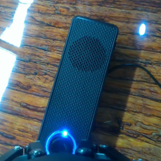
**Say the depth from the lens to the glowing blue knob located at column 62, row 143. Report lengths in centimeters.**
About 27 cm.

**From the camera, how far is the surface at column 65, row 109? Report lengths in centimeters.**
About 28 cm.

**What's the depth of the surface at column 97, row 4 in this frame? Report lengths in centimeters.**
About 36 cm.

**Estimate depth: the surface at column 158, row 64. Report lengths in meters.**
About 0.34 m.

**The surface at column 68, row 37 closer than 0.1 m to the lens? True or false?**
False.

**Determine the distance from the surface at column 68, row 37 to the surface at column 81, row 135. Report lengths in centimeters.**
About 12 cm.

